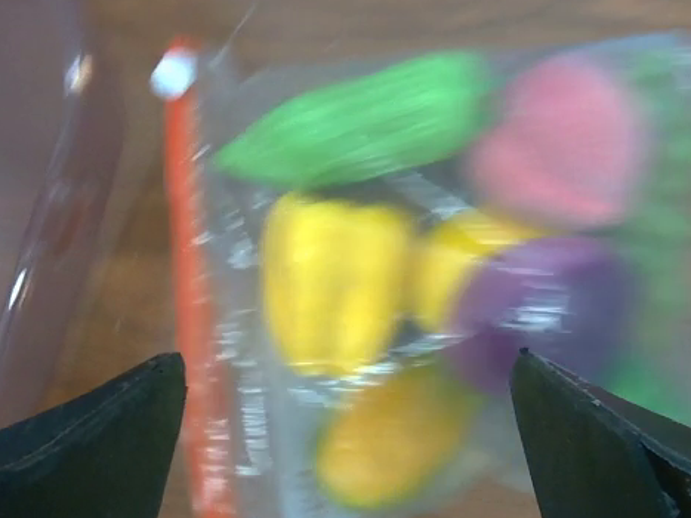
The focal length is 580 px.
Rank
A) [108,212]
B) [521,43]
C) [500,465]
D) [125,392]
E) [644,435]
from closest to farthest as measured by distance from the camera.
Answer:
1. [644,435]
2. [125,392]
3. [521,43]
4. [500,465]
5. [108,212]

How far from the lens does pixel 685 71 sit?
0.298 meters

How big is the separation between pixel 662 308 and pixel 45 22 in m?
0.398

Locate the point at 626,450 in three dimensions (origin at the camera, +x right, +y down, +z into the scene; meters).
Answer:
(0.042, 0.029, 0.085)

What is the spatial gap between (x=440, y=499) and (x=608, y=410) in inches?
10.89

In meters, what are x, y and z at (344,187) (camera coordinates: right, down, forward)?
(-0.001, -0.039, 0.321)

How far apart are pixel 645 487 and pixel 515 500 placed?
0.290 metres

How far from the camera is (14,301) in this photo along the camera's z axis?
390 mm

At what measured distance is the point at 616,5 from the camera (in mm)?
301

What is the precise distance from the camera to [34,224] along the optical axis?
0.381 m

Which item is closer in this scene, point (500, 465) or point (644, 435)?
point (644, 435)

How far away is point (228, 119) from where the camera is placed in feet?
1.139

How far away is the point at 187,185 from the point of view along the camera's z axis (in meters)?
0.328

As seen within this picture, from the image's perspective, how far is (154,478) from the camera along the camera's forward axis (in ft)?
0.403

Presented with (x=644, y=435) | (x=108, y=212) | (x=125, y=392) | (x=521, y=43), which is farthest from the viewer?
(x=108, y=212)

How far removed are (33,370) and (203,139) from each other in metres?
0.201

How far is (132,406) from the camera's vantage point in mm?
112

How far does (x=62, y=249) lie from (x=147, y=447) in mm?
299

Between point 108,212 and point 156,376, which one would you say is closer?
point 156,376

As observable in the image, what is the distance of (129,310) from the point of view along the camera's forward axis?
374mm

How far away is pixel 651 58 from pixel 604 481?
0.901 feet

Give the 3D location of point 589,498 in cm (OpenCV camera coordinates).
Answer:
(4.2, 4.2, 9.8)

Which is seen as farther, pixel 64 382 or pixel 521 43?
pixel 64 382
